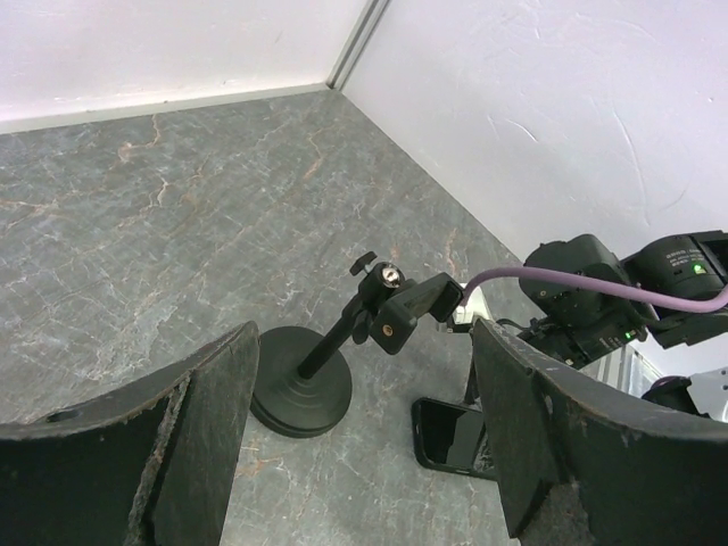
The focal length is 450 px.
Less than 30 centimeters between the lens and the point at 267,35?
No

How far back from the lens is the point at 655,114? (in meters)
0.678 meters

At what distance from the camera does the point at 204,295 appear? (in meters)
0.441 meters

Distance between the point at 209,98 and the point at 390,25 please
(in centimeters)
38.7 centimeters

